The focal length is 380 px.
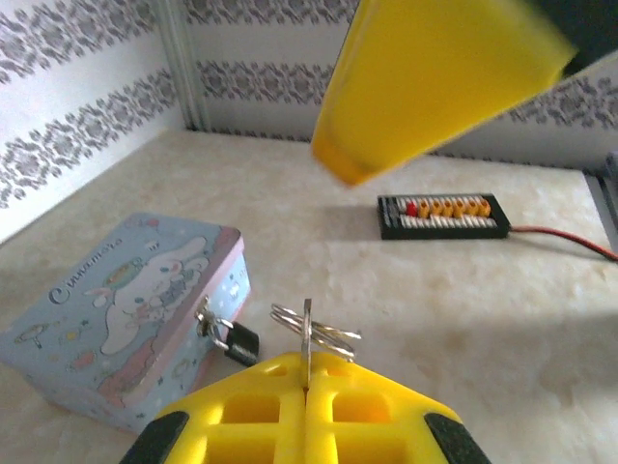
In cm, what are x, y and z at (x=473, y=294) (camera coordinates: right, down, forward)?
(16.8, 5.8, 37.2)

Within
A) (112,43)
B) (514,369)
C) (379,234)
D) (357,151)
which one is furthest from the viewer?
(112,43)

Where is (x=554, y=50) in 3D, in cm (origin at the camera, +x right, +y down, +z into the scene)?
(3.7, -2.7, 5.5)

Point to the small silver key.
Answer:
(307, 333)

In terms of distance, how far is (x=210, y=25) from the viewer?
668mm

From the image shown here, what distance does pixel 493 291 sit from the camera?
0.373 m

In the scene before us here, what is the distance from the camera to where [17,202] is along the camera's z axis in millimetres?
503

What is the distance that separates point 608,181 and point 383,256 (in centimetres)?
37.1

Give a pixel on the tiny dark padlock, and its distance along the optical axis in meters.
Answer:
[238, 340], 0.322 meters

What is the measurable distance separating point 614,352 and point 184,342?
1.150 ft

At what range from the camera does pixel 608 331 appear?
1.078 feet

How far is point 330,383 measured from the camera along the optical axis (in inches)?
2.94

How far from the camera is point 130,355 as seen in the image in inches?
10.13

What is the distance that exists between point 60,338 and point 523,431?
13.45 inches

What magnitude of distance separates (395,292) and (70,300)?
29.0 cm

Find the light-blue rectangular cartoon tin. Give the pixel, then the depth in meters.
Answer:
[117, 301], 0.297 meters

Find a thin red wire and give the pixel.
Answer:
(570,237)

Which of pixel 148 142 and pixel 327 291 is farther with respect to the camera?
pixel 148 142

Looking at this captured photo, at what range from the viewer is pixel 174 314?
284mm

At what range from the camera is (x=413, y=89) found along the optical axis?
0.065 meters

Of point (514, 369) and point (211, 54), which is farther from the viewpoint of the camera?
point (211, 54)
